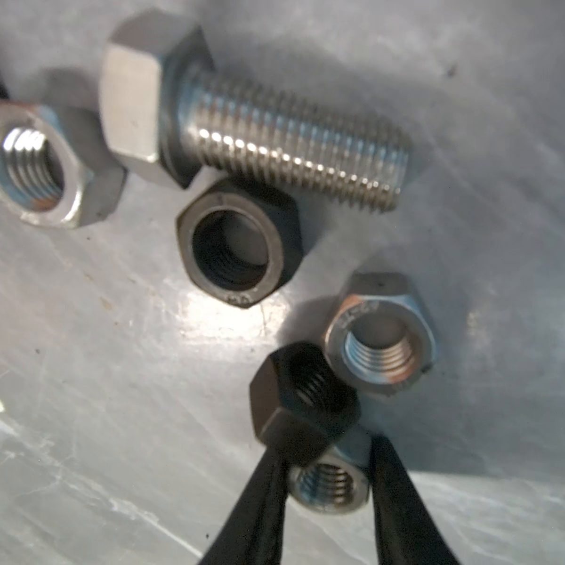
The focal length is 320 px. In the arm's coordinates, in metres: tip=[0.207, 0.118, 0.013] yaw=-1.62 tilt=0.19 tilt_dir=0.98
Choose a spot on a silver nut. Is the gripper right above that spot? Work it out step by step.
Silver nut: at (330, 483)
Going straight down, the gripper lands at: (325, 455)
Offset right in the image ≈ 0.003 m
Offset up in the image ≈ -0.001 m
Image right, in the arm's axes = (cos(yaw), sin(yaw)) = (cos(-1.62), sin(-1.62)) = (-0.049, -0.999)
Image up, in the arm's axes = (-sin(yaw), cos(yaw)) = (0.999, -0.049)
Move = offset right · image right + offset up · image up = 0.003 · (-0.049, -0.999) + (-0.001) · (0.999, -0.049) = (-0.001, -0.003) m
New position = tip + move = (0.207, 0.118) + (-0.001, -0.003) = (0.206, 0.115) m
Distance to move = √((-0.001)² + (-0.003)²) = 0.003 m
Lined up (within 0.02 m)? 0.003 < 0.02, so yes
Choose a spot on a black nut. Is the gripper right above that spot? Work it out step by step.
Black nut: at (302, 396)
Going straight down, the gripper lands at: (325, 455)
Offset right in the image ≈ -0.003 m
Offset up in the image ≈ 0.033 m
Image right, in the arm's axes = (cos(yaw), sin(yaw)) = (cos(-1.62), sin(-1.62)) = (-0.049, -0.999)
Image up, in the arm's axes = (-sin(yaw), cos(yaw)) = (0.999, -0.049)
Move = offset right · image right + offset up · image up = -0.003 · (-0.049, -0.999) + 0.033 · (0.999, -0.049) = (0.033, 0.001) m
New position = tip + move = (0.207, 0.118) + (0.033, 0.001) = (0.240, 0.119) m
Distance to move = √(0.033² + 0.001²) = 0.033 m
Lined up (within 0.02 m)? 0.033 ≥ 0.02, so no
